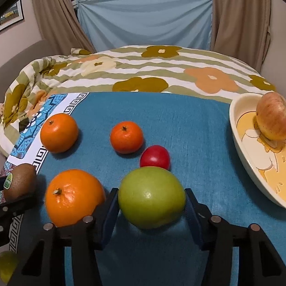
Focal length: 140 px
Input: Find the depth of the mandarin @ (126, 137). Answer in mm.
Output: 145 mm
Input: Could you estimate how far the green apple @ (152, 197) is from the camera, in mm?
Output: 88 mm
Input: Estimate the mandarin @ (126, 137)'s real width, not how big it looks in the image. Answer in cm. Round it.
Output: 4 cm
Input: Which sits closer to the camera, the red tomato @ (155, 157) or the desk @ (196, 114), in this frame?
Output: the red tomato
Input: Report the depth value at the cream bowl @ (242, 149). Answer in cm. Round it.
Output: 12 cm
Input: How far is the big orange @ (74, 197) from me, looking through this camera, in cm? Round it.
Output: 9 cm
